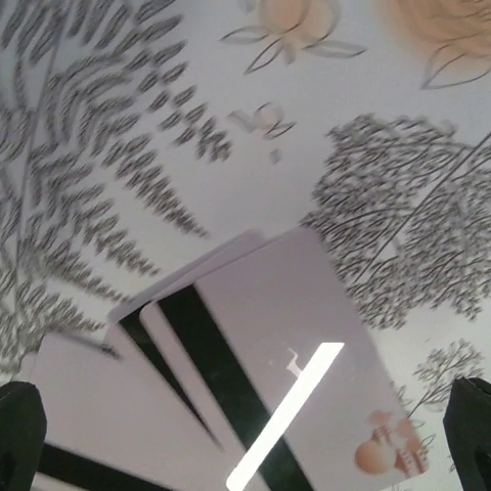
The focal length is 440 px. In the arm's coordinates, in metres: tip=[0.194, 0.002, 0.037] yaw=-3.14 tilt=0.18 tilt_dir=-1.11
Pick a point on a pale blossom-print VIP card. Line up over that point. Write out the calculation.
Pale blossom-print VIP card: at (264, 314)
Going straight down, the gripper lands at: (259, 338)
Gap right in the picture ≈ 0.002 m
Gap up in the picture ≈ 0.008 m
Picture right, in the arm's axes = (cos(yaw), sin(yaw)) = (cos(-3.14), sin(-3.14)) = (-1.000, -0.002)
Picture up, in the arm's axes = (-sin(yaw), cos(yaw)) = (0.002, -1.000)
Move = gap right × picture right + gap up × picture up = 0.002 × (-1.000, -0.002) + 0.008 × (0.002, -1.000) = (-0.002, -0.008) m
Target = tip + move = (0.194, 0.002) + (-0.002, -0.008) = (0.192, -0.006) m
Length of the move = √((-0.002)² + (-0.008)²) = 0.008 m
Lined up before the move (within 0.02 m)? 0.008 < 0.02, so yes
